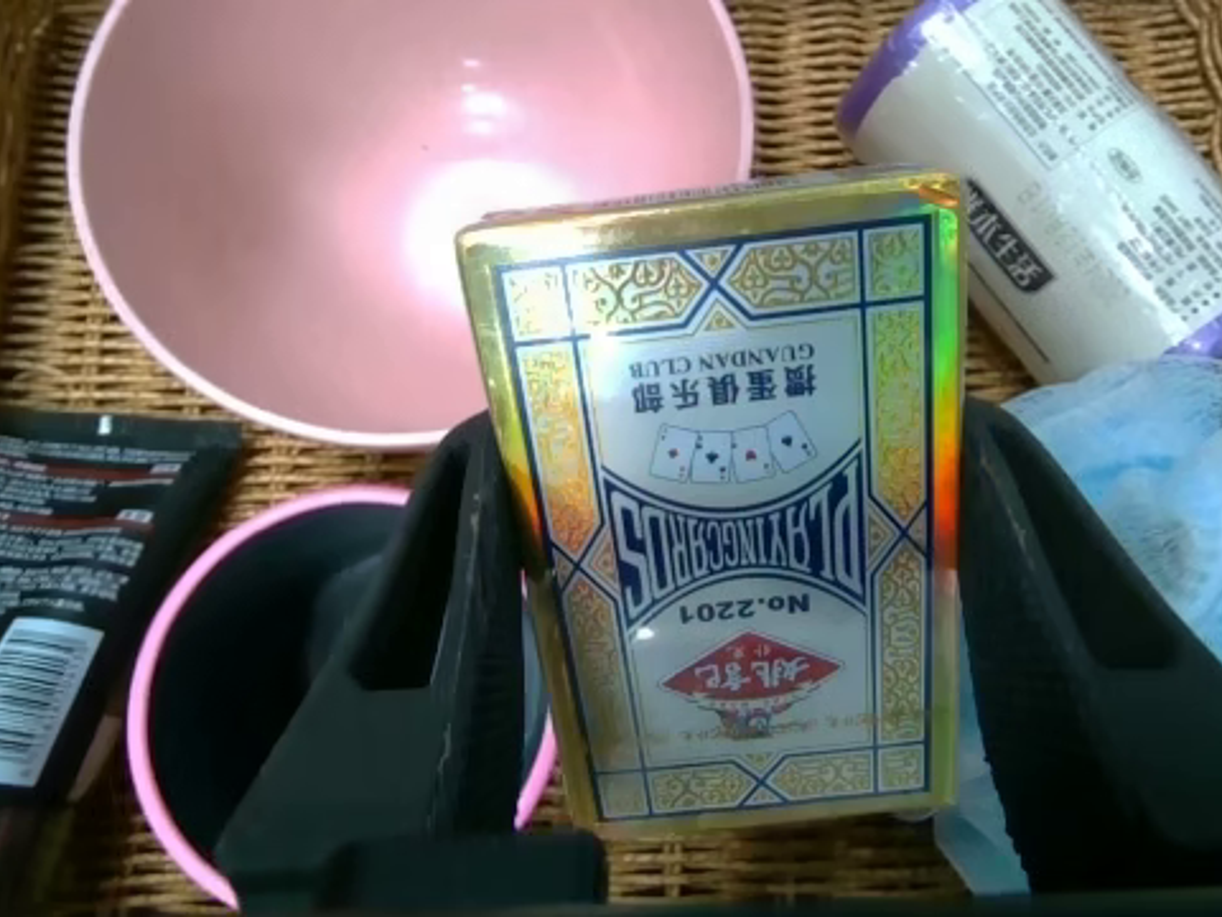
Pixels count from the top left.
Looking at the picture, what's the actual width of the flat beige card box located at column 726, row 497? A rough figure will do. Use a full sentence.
The width of the flat beige card box located at column 726, row 497 is 60 mm.

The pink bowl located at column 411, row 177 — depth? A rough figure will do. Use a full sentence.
The pink bowl located at column 411, row 177 appears at a camera distance of 246 mm.

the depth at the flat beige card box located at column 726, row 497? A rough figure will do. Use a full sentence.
The depth at the flat beige card box located at column 726, row 497 is 112 mm.

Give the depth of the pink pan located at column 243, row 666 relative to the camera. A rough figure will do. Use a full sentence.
Measured from the camera, the pink pan located at column 243, row 666 is 196 mm away.

